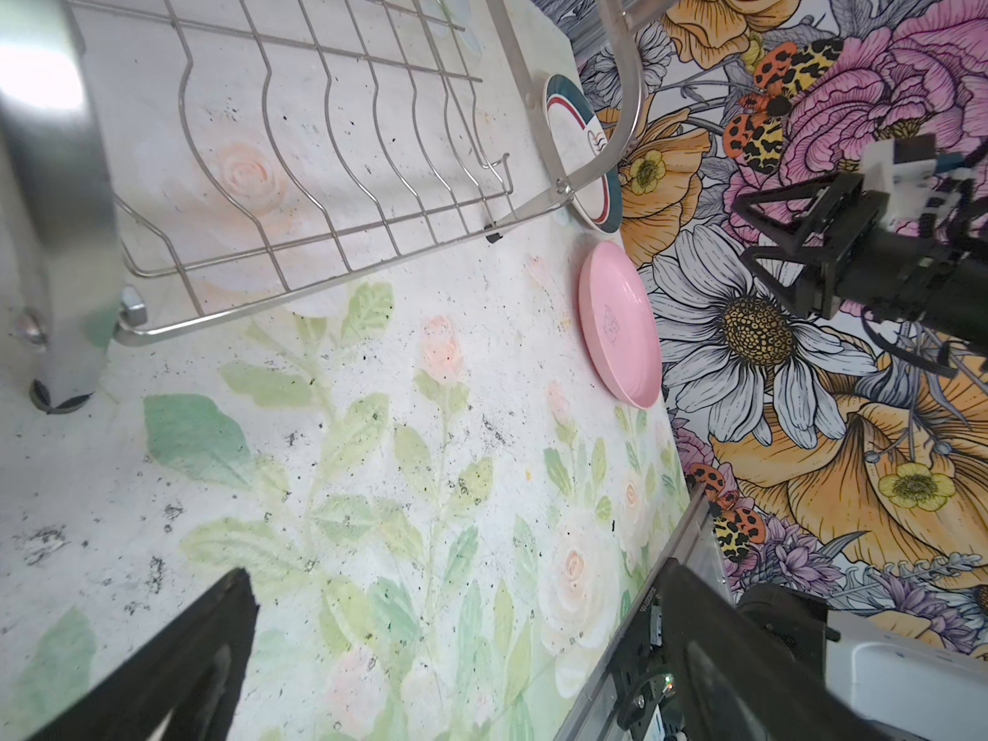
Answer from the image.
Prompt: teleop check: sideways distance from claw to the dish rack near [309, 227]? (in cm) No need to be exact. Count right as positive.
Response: -9

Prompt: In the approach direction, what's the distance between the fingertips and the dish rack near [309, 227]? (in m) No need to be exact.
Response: 0.19

